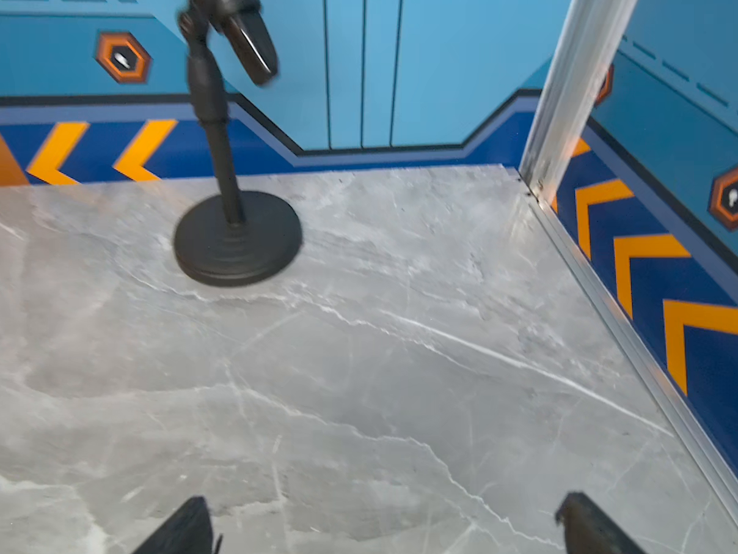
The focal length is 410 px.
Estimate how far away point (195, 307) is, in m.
0.337
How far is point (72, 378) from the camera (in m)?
0.289
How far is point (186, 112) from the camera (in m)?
0.428
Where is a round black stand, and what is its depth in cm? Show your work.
Location: (227, 255)
Endpoints: (174, 250), (301, 227)
Span in the image = √((301 - 174)² + (250 - 227)²) = 129 px
Actual span ≈ 11.2 cm
Depth = focal length · actual span / span in the image = 410 · 11.2 / 129 = 35.6 cm
